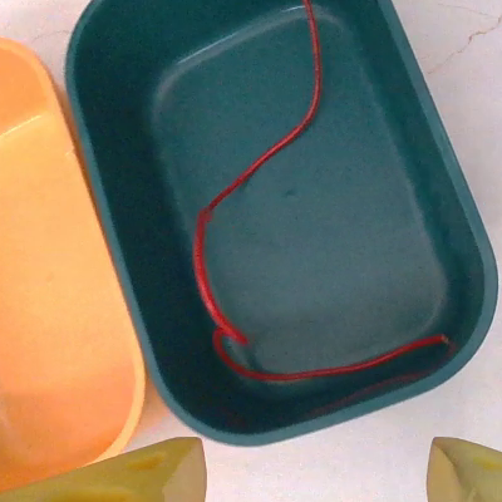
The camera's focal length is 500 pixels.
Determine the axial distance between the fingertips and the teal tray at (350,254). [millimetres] About 188 millimetres
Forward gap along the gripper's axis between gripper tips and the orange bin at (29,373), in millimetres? About 188 millimetres
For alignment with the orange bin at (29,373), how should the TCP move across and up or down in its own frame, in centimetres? Left by 18.5 centimetres / down by 12.1 centimetres
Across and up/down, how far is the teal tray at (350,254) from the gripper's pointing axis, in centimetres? Right by 2.0 centimetres / down by 3.7 centimetres
